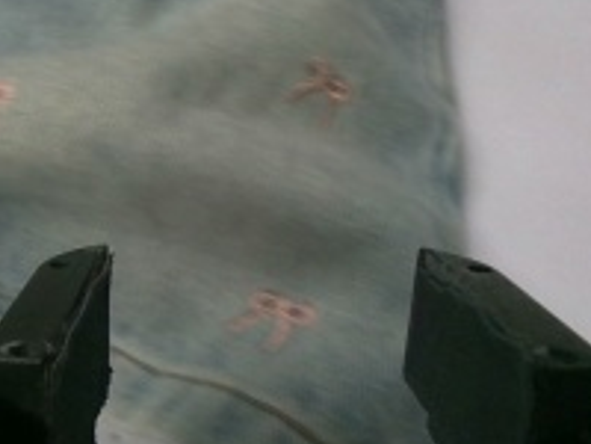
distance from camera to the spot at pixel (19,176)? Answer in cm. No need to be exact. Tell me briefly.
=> Roughly 17cm from the viewpoint.
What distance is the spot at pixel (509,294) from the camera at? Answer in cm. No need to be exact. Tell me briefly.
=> Around 9cm.
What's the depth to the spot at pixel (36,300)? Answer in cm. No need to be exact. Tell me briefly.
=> The camera is 8cm from the spot at pixel (36,300).
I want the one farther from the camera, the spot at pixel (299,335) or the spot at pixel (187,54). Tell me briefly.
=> The spot at pixel (187,54), it's more distant.
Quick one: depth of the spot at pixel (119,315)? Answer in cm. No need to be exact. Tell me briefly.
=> About 16cm from the camera.
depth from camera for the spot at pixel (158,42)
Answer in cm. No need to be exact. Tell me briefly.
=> Roughly 19cm from the viewpoint.
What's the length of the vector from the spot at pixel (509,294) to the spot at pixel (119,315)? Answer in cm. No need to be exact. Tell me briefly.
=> roughly 10cm
